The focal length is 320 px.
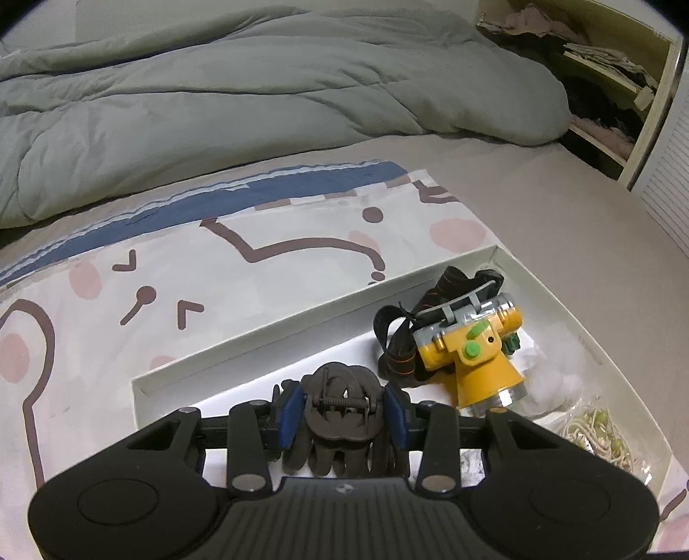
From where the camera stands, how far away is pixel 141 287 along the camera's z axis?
0.226 metres

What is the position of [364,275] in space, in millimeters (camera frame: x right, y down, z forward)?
(20, -35, 293)

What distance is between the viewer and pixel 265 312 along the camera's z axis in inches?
9.72

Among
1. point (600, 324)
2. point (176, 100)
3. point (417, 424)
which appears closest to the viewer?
point (417, 424)

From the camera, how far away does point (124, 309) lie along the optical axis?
0.699ft

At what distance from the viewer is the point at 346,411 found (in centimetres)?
14.3

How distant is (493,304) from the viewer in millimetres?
190

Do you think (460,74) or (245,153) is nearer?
(245,153)

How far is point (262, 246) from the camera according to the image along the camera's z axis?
0.907ft

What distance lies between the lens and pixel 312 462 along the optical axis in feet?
0.497

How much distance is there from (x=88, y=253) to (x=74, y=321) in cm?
6.9

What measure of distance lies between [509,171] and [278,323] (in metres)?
0.603

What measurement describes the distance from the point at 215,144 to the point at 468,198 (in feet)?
1.240

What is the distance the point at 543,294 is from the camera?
0.248 metres

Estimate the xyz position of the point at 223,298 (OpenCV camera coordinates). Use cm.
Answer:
(-9.4, -1.2, 24.2)

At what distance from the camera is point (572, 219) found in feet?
1.561

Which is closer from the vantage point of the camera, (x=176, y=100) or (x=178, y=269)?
(x=178, y=269)

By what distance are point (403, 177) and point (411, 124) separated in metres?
0.280

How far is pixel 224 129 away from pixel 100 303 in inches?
11.92

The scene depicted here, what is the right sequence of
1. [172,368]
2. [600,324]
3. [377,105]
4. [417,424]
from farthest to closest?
[377,105] → [600,324] → [172,368] → [417,424]

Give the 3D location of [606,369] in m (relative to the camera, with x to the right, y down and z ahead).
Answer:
(0.225, 0.047, 0.204)

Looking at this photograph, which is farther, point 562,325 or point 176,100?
point 176,100

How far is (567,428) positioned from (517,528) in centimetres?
19.7
